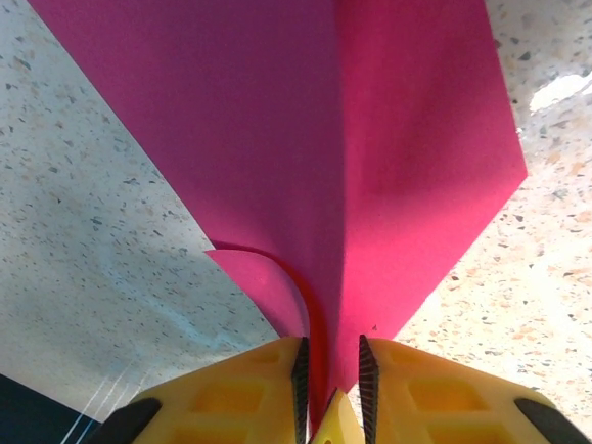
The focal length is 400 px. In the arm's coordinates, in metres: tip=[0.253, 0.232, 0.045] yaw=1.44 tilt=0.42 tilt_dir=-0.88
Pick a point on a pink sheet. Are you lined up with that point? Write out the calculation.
Pink sheet: pixel (344, 149)
Spot straight below the gripper: (367, 251)
Offset right in the image ≈ -0.007 m
Offset up in the image ≈ 0.032 m
Image right, in the arm's axes = (cos(yaw), sin(yaw)) = (cos(1.44), sin(1.44)) = (0.130, 0.991)
Image up, in the arm's axes = (-sin(yaw), cos(yaw)) = (-0.991, 0.130)
Move = offset right × image right + offset up × image up = -0.007 × (0.130, 0.991) + 0.032 × (-0.991, 0.130) = (-0.033, -0.003) m
Goal = tip + move = (0.253, 0.232) + (-0.033, -0.003) = (0.220, 0.229) m
Length of the move = √((-0.033)² + (-0.003)²) = 0.033 m
Lined up (within 0.02 m)? 0.033 ≥ 0.02, so no
